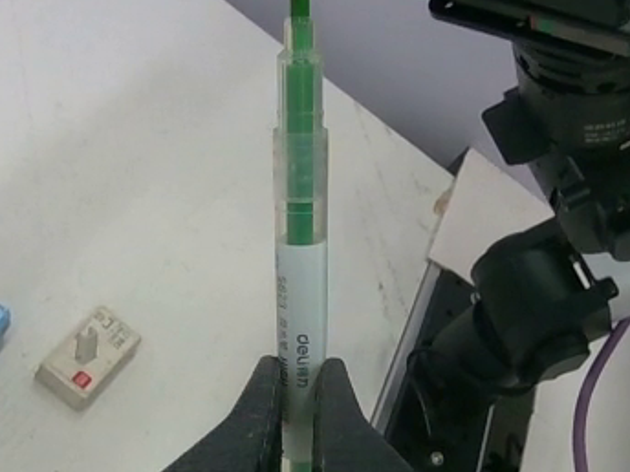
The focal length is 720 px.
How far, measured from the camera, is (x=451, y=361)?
492 mm

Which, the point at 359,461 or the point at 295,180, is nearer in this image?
the point at 359,461

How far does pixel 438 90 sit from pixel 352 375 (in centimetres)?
34.8

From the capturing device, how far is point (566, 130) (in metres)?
0.259

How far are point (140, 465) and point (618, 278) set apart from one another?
290mm

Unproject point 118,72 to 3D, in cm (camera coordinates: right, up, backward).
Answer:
(-15.1, 12.5, -56.1)

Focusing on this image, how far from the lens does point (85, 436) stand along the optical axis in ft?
1.226

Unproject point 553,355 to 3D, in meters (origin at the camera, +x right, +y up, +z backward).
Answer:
(0.144, -0.072, -0.422)

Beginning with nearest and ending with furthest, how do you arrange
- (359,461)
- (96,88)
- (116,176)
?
(359,461)
(116,176)
(96,88)

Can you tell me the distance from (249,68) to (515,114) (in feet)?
1.335

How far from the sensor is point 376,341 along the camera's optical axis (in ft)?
1.709

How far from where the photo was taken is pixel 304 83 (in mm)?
120

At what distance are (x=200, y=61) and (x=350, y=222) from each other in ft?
0.620

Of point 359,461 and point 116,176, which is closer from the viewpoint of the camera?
point 359,461

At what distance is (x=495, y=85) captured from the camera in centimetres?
69.9

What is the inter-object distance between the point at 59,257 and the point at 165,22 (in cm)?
27.8

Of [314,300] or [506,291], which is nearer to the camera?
[314,300]

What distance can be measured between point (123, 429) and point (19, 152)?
19.7cm

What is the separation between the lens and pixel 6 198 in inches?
17.36

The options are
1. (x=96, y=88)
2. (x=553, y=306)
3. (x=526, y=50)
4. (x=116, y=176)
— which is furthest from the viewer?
(x=96, y=88)

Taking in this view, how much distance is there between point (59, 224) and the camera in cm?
44.9

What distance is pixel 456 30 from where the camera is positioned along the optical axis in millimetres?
680

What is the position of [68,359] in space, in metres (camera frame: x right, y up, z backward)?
(-0.131, -0.066, -0.380)
